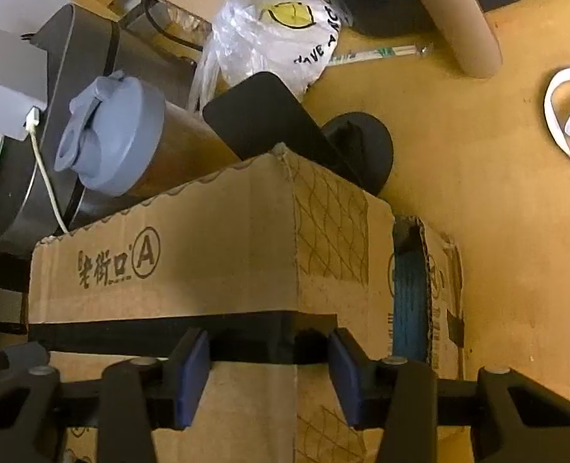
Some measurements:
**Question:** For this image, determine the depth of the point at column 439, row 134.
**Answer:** 344mm

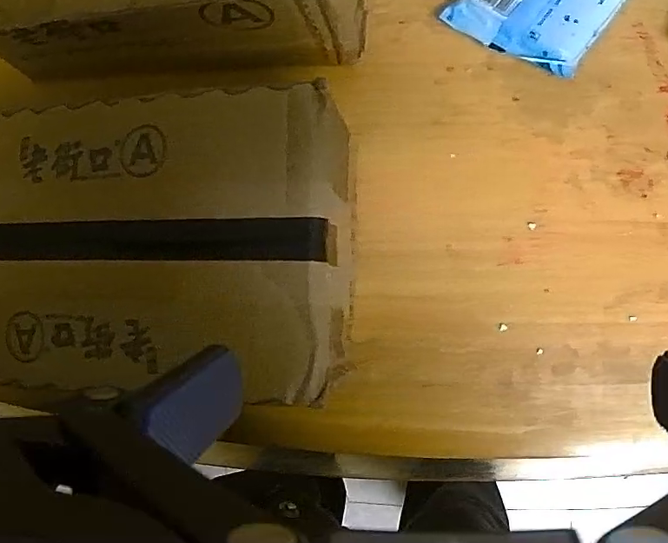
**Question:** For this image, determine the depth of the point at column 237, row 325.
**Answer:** 254mm

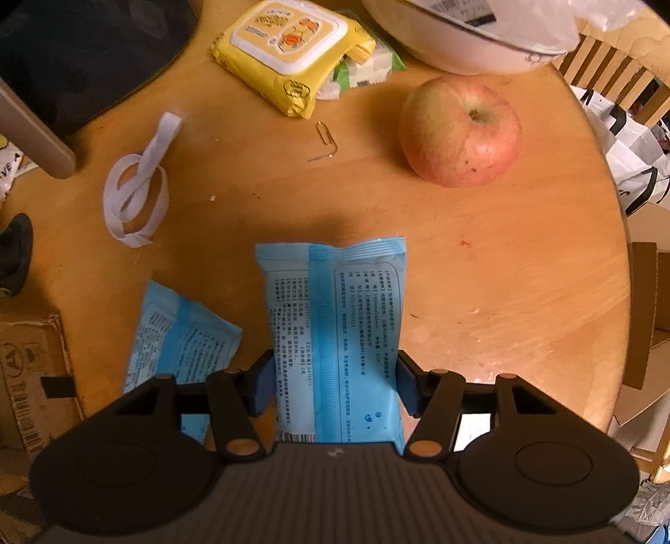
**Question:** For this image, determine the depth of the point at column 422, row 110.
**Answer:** 153mm

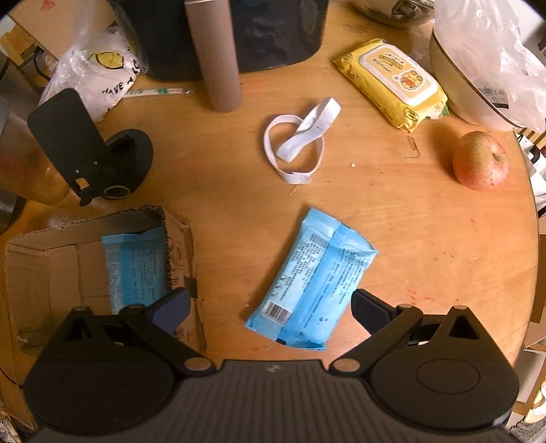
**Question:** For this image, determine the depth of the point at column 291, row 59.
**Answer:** 254mm

